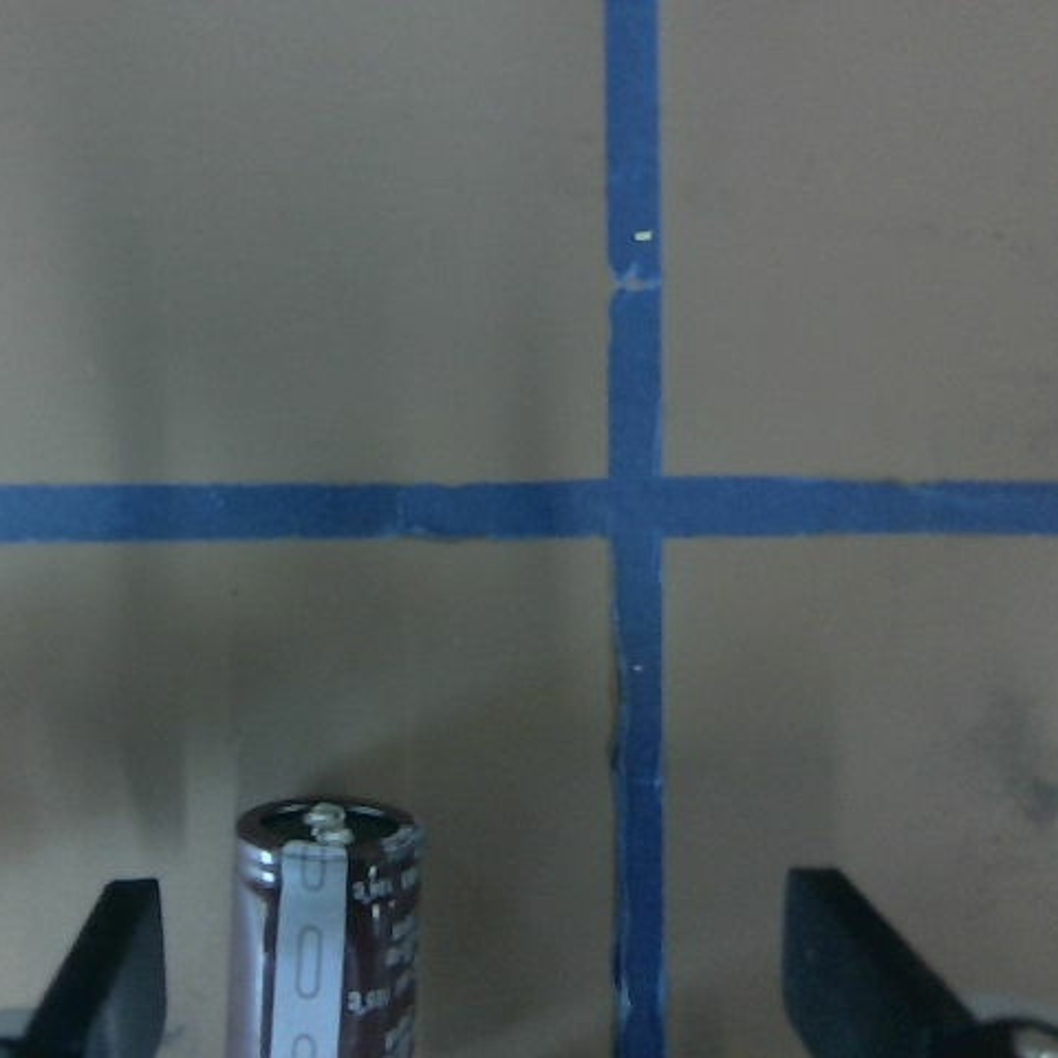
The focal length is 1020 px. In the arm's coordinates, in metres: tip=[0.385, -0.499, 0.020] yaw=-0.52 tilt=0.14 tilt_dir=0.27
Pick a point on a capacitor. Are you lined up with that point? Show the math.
Capacitor: at (327, 924)
Going straight down, the gripper lands at: (444, 857)
Offset right in the image ~ -0.022 m
Offset up in the image ~ 0.000 m
Image right, in the arm's axes = (cos(yaw), sin(yaw)) = (cos(-0.52), sin(-0.52)) = (0.868, -0.497)
Image up, in the arm's axes = (-sin(yaw), cos(yaw)) = (0.497, 0.868)
Move = offset right * image right + offset up * image up = -0.022 * (0.868, -0.497) + 0.000 * (0.497, 0.868) = (-0.019, 0.011) m
New position = tip + move = (0.385, -0.499) + (-0.019, 0.011) = (0.366, -0.488) m
Length of the move = sqrt((-0.019)**2 + 0.011**2) = 0.022 m
Lined up (within 0.02 m)? 0.022 >= 0.02, so no
